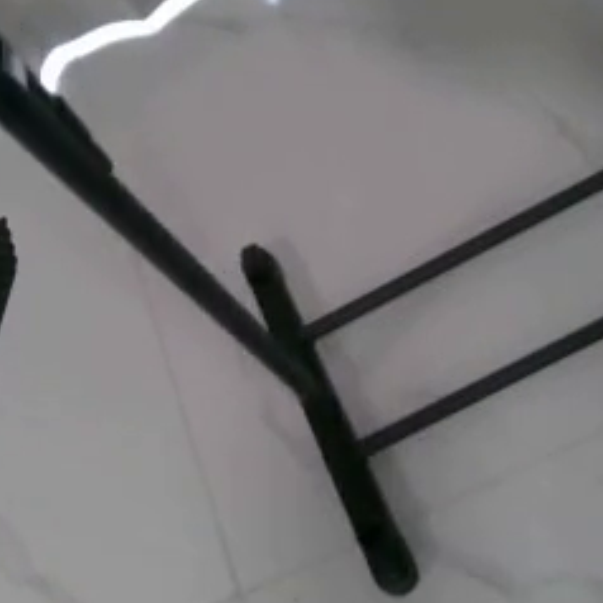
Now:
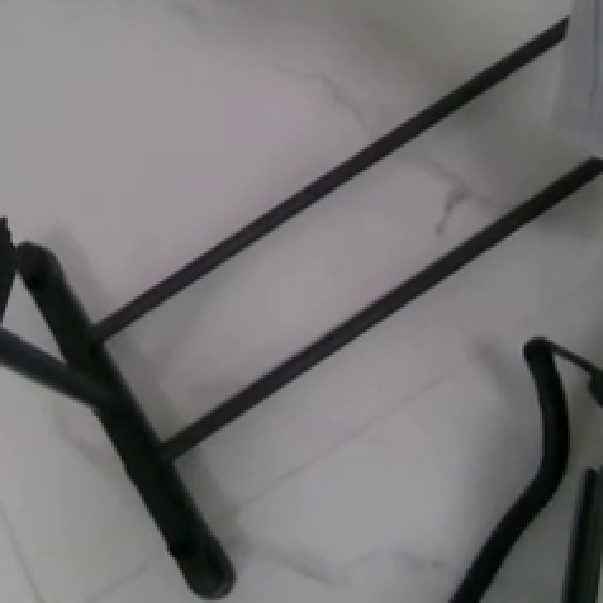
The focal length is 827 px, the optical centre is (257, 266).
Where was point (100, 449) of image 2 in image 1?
[302, 441]
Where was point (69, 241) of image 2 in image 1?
[291, 249]
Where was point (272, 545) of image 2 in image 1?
[459, 551]
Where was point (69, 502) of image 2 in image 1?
[269, 485]
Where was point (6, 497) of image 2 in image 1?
[213, 473]
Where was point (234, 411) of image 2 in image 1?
[433, 419]
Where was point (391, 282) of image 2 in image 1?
out of view
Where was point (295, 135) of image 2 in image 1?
[516, 164]
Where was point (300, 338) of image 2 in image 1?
[505, 355]
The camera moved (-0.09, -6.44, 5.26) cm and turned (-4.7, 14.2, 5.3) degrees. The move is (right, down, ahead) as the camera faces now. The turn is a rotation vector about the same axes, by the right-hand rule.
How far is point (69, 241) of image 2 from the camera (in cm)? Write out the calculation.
Same point in image 1: (291, 249)
Lens distortion: small
Without the rotation = (291, 249) rotated by (4.7, -14.2, -5.3) degrees = (78, 186)
Disparity in y = 186 - 241 = -55 px
Pixels from centre = 186 - 266 = -80 px
Depth = (focal length * move down - pixels from centre * move ahead) / disparity = (827 * (-6.44) - (-80) * 5.26) / (-55) = (-5325.88 - (-420.8)) / (-55) = -4905.08 / (-55) = 89.2 cm
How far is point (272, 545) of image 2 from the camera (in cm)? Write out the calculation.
Same point in image 1: (459, 551)
Lens distortion: small
Without the rotation = (459, 551) rotated by (4.7, -14.2, -5.3) degrees = (269, 460)
Disparity in y = 460 - 545 = -85 px
Pixels from centre = 460 - 266 = 194 px
Depth = (focal length * move down - pixels from centre * move ahead) / disparity = (827 * (-6.44) - 194 * 5.26) / (-85) = (-5325.88 - 1020.44) / (-85) = -6346.32 / (-85) = 74.7 cm
